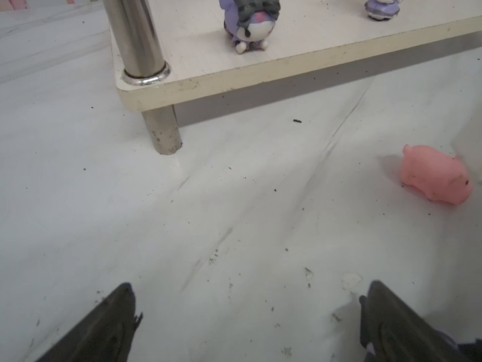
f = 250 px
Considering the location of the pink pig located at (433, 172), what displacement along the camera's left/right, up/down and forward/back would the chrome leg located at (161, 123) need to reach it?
0.193 m to the right; 0.033 m down; 0.014 m back.
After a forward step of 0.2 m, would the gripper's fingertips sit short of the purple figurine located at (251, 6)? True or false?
False.
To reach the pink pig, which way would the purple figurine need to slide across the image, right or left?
Right.
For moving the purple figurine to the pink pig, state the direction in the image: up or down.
Down.
